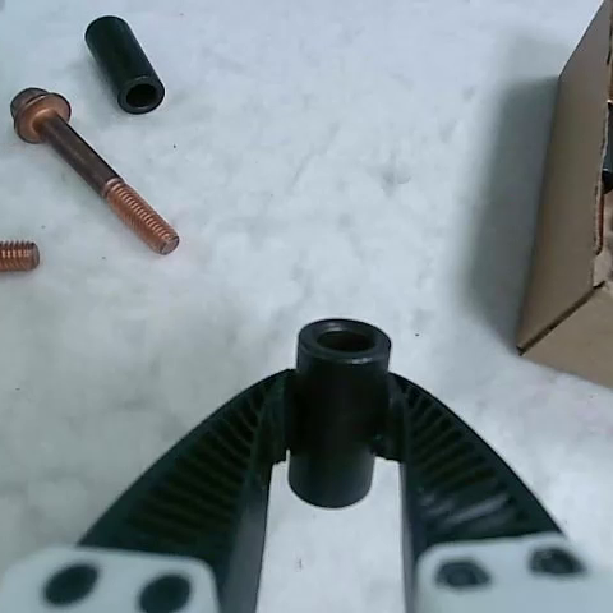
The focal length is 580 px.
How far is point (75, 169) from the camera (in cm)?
20.2
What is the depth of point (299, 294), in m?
0.197
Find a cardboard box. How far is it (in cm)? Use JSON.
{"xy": [570, 243], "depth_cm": 18.4}
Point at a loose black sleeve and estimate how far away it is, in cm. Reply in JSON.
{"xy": [124, 64], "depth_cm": 21.0}
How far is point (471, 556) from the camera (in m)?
0.079
